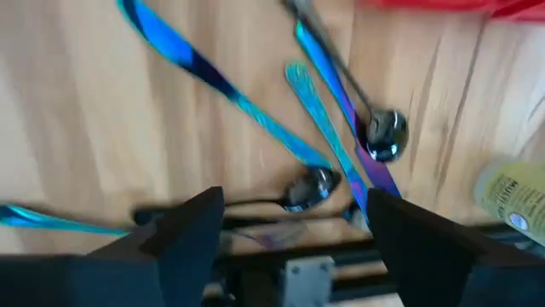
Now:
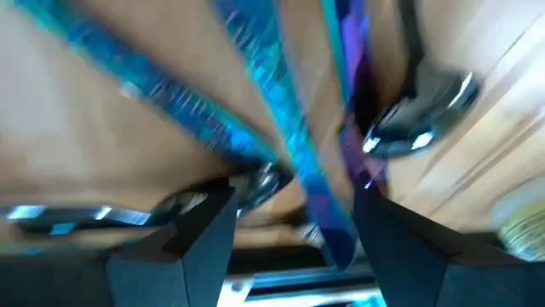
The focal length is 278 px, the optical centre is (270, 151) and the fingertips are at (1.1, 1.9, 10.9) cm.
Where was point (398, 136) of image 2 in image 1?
[383, 148]
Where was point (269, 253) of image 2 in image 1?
[338, 246]
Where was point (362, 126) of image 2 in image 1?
[363, 144]
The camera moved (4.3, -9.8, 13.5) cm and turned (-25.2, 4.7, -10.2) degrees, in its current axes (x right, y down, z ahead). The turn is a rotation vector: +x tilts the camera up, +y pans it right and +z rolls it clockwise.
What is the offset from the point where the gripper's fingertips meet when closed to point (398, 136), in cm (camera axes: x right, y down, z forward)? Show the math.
In image 1: (383, 148)
Lens distortion: small
Without the rotation = (383, 148) rotated by (25.2, -4.7, 10.2) degrees = (376, 40)
Parallax in y = 40 - 136 = -96 px
Pixels from centre = 40 - 151 = -111 px
Depth = (focal length * move down - pixels from centre * move ahead) / parallax = (278 * (-9.8) - (-111) * 13.5) / (-96) = (-2724.4 - (-1498.5)) / (-96) = -1225.9 / (-96) = 12.8 cm
Right of the camera = (x - centre x) * depth / focal length = (398 - 270) * 12.8 / 278 = 5.9 cm
Down from the camera = (y - centre y) * depth / focal length = (136 - 151) * 12.8 / 278 = -0.7 cm
From the fingertips = (right, down, depth) - fingertips = (5.9, -0.7, 12.8) - (1.1, 1.9, 10.9) = (4.8, -2.6, 1.9) cm
Between the fingers? no
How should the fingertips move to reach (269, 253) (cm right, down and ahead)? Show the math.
In image 1: (338, 246)
Lens distortion: small
Without the rotation = (338, 246) rotated by (25.2, -4.7, 10.2) degrees = (305, 128)
Parallax in y = 128 - 253 = -125 px
Pixels from centre = 128 - 151 = -23 px
Depth = (focal length * move down - pixels from centre * move ahead) / parallax = (278 * (-9.8) - (-23) * 13.5) / (-125) = (-2724.4 - (-310.5)) / (-125) = -2413.9 / (-125) = 19.3 cm
Right of the camera = (x - centre x) * depth / focal length = (269 - 270) * 19.3 / 278 = -0.1 cm
Down from the camera = (y - centre y) * depth / focal length = (253 - 151) * 19.3 / 278 = 7.1 cm
From the fingertips = (right, down, depth) - fingertips = (-0.1, 7.1, 19.3) - (1.1, 1.9, 10.9) = (-1.2, 5.2, 8.4) cm
Between the fingers? no
